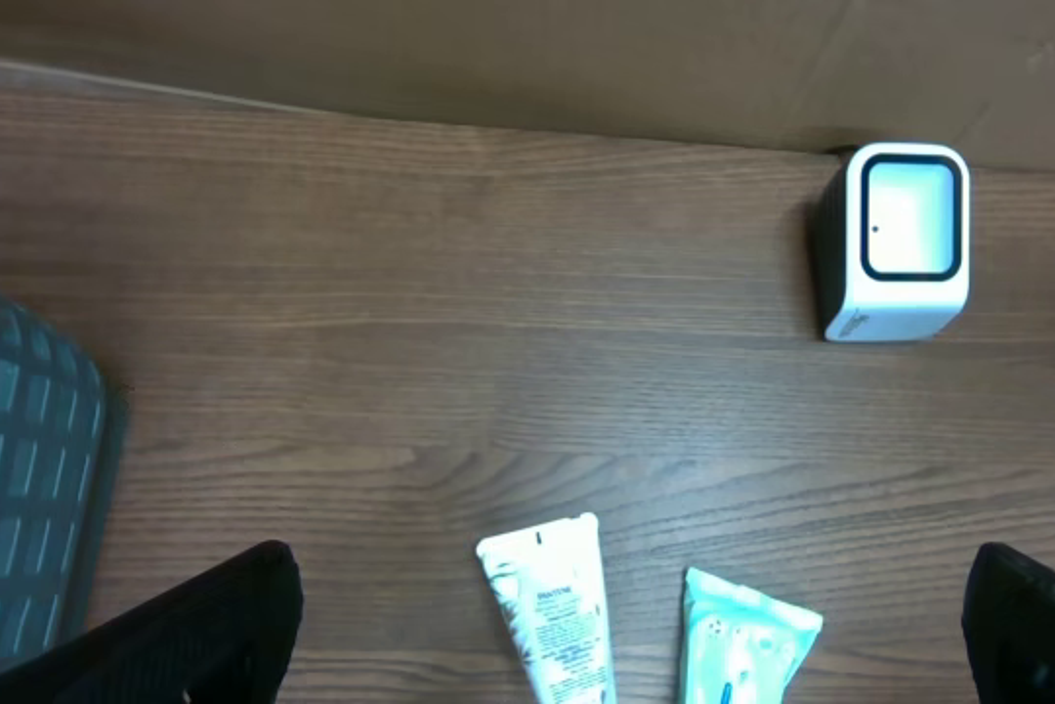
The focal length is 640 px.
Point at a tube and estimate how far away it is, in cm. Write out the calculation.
Location: (544, 558)
Endpoints: (504, 619), (605, 607)
Span in the image = √((605 - 504)² + (619 - 607)²) = 102 px
Physical span ≈ 6.0 cm
Distance from the camera = focal length · physical span / span in the image = 640 · 6.0 / 102 = 37.6 cm
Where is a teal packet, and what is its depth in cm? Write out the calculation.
Location: (751, 634)
Endpoints: (685, 635), (814, 640)
Span in the image = √((814 - 685)² + (640 - 635)²) = 129 px
Physical span ≈ 8.2 cm
Distance from the camera = focal length · physical span / span in the image = 640 · 8.2 / 129 = 40.7 cm
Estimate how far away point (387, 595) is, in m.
0.391
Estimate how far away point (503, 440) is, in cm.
42.8
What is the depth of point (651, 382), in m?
0.453
